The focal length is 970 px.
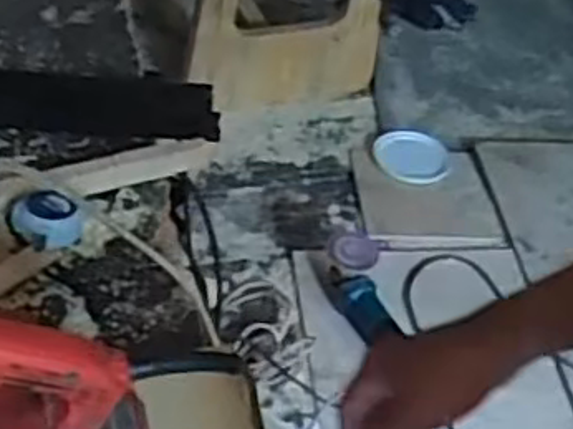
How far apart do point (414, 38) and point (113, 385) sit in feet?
7.051

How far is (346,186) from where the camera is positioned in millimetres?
2143

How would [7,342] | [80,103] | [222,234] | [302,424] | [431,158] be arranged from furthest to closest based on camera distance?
[431,158]
[222,234]
[302,424]
[80,103]
[7,342]

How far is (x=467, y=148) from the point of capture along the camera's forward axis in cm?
227.9

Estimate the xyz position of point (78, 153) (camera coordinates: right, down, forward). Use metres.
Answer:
(-0.197, -0.058, 0.916)

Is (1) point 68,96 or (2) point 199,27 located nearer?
(1) point 68,96

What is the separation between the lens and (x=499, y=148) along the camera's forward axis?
2287mm

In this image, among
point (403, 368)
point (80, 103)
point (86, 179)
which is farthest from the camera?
point (80, 103)

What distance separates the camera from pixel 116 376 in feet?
1.896

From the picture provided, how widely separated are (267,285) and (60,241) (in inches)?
43.11

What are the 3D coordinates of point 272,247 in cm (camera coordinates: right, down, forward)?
(-2.9, 6.8, 197.6)

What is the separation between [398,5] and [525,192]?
2.372ft

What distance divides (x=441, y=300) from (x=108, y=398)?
139.9 centimetres

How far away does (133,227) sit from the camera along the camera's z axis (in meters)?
0.841

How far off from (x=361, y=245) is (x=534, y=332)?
1.220 metres

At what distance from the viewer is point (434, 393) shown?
23.13 inches

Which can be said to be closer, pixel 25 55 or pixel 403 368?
pixel 403 368

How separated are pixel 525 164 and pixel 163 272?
1.591m

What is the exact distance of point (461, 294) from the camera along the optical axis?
75.71 inches

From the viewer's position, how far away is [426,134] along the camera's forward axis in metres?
2.297

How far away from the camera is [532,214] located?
6.999 ft

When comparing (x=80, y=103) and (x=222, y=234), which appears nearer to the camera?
(x=80, y=103)

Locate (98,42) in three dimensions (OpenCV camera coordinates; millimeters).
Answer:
(-202, -185, 1045)
